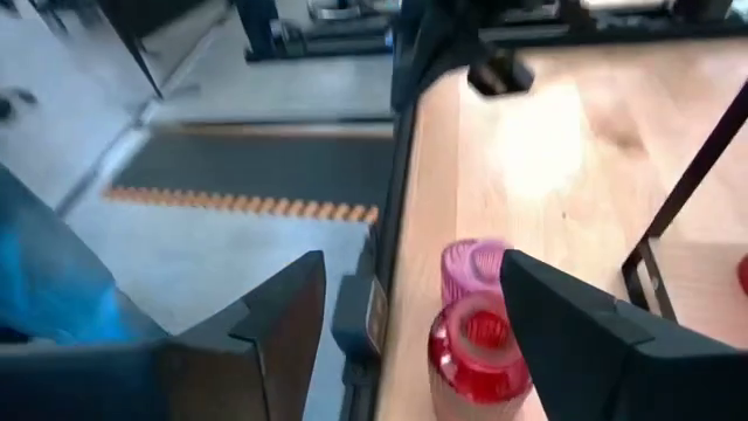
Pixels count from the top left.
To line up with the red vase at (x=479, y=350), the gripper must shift right.
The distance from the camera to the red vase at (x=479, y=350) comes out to 15 cm.
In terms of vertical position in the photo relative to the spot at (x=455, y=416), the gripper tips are further up.
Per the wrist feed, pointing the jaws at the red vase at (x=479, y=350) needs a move down.
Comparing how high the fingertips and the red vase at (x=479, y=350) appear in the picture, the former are higher.
